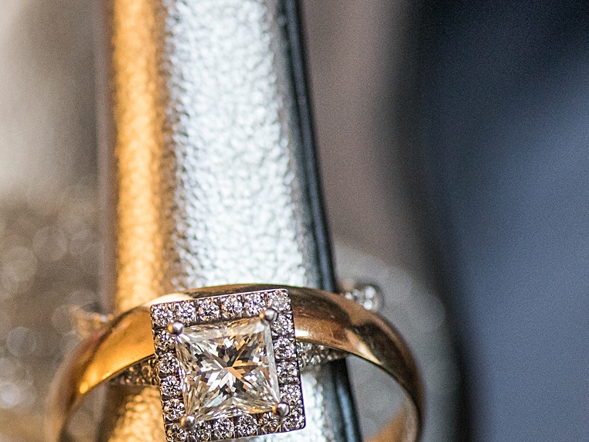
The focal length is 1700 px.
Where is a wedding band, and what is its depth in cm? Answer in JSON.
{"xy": [235, 370], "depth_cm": 9.0}
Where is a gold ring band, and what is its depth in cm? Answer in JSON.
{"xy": [308, 328], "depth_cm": 9.3}
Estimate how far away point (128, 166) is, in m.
0.101
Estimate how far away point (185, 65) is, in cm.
10.1
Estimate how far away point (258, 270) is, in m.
0.097
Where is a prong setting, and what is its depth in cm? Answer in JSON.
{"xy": [227, 365], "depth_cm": 8.9}
